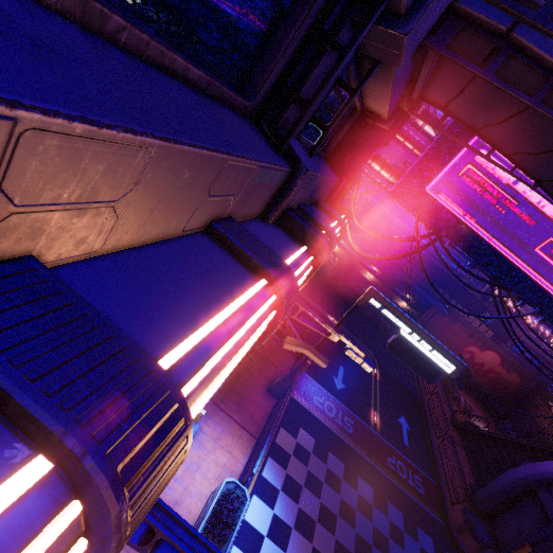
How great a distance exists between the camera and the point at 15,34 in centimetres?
105

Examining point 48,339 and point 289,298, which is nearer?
point 48,339

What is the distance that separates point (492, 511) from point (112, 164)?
2675cm

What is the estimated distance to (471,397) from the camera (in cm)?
3589

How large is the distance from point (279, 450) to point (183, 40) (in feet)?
50.0

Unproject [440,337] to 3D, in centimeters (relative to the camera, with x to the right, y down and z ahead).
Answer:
(1838, 682, 3692)

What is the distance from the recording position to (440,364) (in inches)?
562

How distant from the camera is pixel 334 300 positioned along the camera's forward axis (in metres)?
33.4

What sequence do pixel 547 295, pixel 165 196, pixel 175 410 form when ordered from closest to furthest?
pixel 175 410, pixel 165 196, pixel 547 295

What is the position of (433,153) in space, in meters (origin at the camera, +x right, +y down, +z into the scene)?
(6.06, -4.73, 12.67)

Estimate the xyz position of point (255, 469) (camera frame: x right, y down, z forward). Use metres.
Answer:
(-0.65, 6.42, 11.33)

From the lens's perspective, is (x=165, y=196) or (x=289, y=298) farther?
(x=289, y=298)

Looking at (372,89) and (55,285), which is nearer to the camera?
(55,285)

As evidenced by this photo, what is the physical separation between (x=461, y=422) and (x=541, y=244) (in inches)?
799

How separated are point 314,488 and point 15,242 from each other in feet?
52.0

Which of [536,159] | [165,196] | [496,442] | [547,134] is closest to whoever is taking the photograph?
[165,196]

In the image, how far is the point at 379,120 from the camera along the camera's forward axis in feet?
25.5

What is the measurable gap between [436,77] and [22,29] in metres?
6.58

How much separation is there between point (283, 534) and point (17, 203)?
14.1m

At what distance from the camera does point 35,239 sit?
4.20ft

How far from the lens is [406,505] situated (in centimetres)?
1661

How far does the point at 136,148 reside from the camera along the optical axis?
1.37 meters

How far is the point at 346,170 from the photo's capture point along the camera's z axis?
8.64 metres
